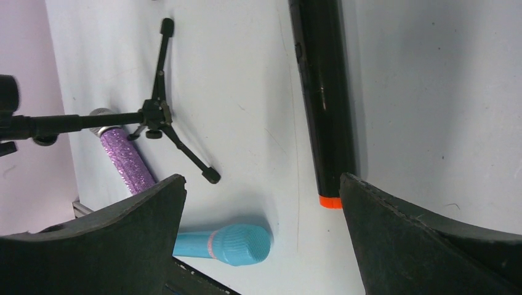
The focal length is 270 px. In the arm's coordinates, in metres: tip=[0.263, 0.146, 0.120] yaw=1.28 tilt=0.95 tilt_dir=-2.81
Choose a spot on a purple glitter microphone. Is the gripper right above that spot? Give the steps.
Purple glitter microphone: pixel (120, 150)
Where the gripper would land: (324, 158)
Gap right in the picture ≈ -0.350 m
Gap up in the picture ≈ -0.029 m, ignoring height (the point only appears above the landing spot because of the viewpoint)
Picture right, in the arm's axes = (cos(yaw), sin(yaw)) = (cos(1.28), sin(1.28)) = (0.287, 0.958)
Picture up, in the arm's axes = (-sin(yaw), cos(yaw)) = (-0.958, 0.287)
Move = gap right × picture right + gap up × picture up = -0.350 × (0.287, 0.958) + (-0.029) × (-0.958, 0.287) = (-0.073, -0.344) m
Target = tip + move = (0.263, 0.146) + (-0.073, -0.344) = (0.190, -0.198) m
Length of the move = √((-0.073)² + (-0.344)²) = 0.352 m
Lined up (within 0.02 m)? 0.352 ≥ 0.02, so no
